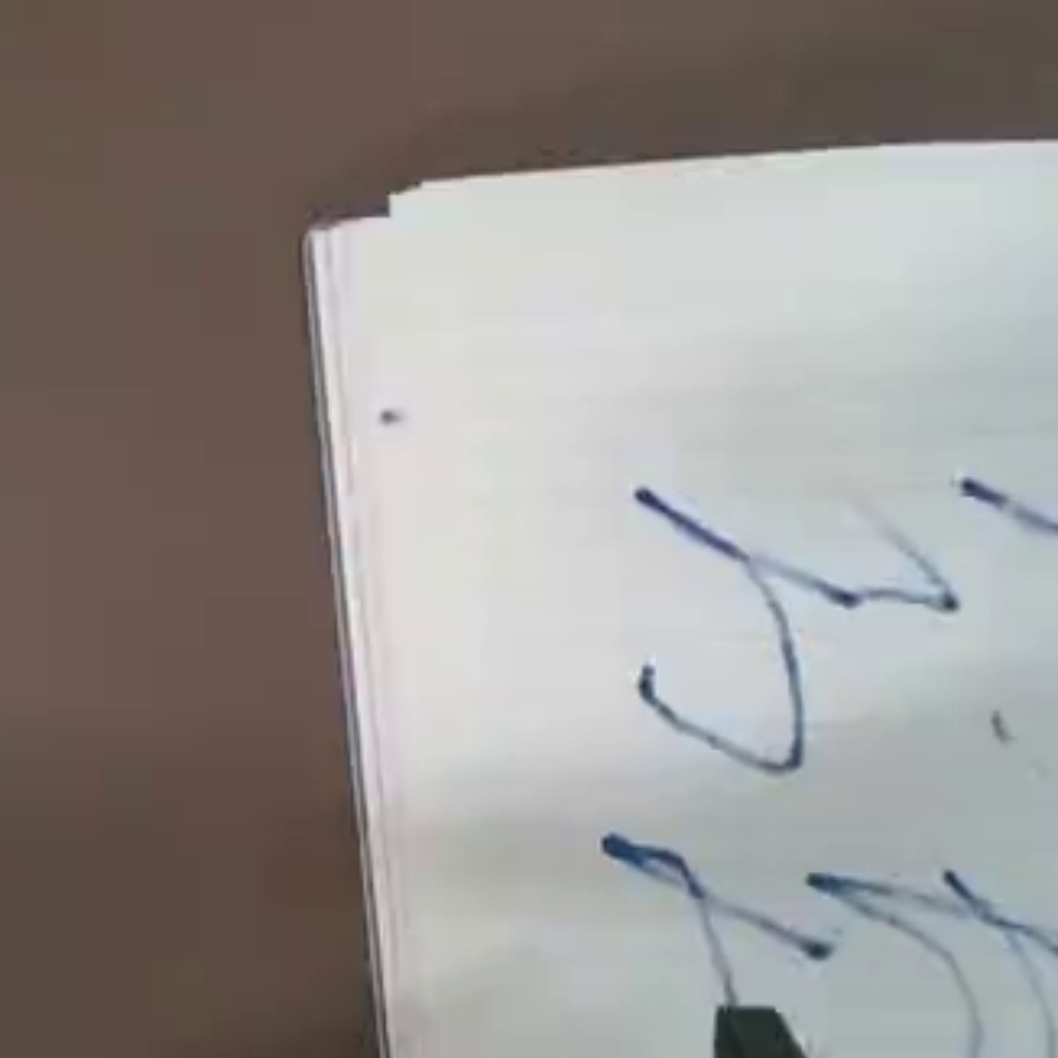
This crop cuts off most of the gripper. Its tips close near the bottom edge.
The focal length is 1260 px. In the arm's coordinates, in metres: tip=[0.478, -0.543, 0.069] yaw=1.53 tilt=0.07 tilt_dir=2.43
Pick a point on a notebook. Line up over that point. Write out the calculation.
Notebook: at (900, 563)
Spot straight below the gripper: (361, 872)
Gap right in the image ≈ 0.092 m
Gap up in the image ≈ 0.055 m
Image right, in the arm's axes = (cos(yaw), sin(yaw)) = (cos(1.53), sin(1.53)) = (0.041, 0.999)
Image up, in the arm's axes = (-sin(yaw), cos(yaw)) = (-0.999, 0.041)
Move = gap right · image right + gap up · image up = 0.092 · (0.041, 0.999) + 0.055 · (-0.999, 0.041) = (-0.051, 0.094) m
Target = tip + move = (0.478, -0.543) + (-0.051, 0.094) = (0.427, -0.449) m
Length of the move = √((-0.051)² + 0.094²) = 0.107 m
Lined up already (within 0.02 m)? 0.107 ≥ 0.02, so no
